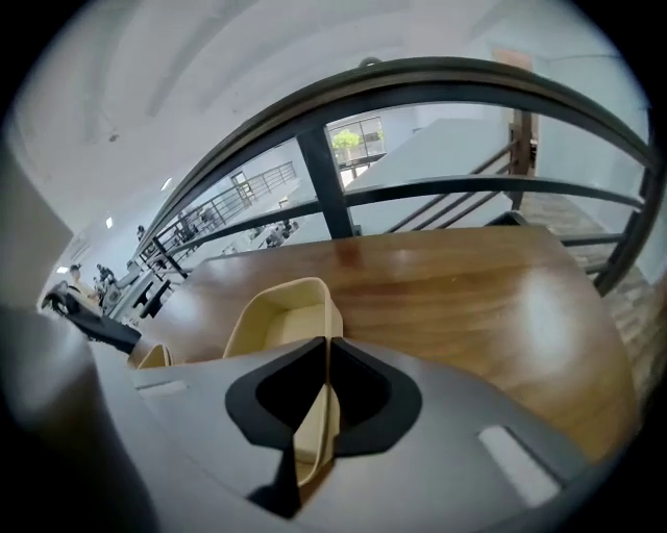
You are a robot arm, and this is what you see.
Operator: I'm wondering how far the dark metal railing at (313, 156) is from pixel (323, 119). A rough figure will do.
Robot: Around 78 millimeters.
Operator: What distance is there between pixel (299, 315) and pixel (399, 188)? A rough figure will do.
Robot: I'd say 299 millimeters.
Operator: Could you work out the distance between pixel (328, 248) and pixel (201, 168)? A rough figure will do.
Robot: My estimate is 395 millimeters.
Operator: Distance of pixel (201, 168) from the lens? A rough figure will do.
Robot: About 303 millimeters from the camera.
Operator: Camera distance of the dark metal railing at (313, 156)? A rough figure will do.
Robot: Its depth is about 279 millimeters.
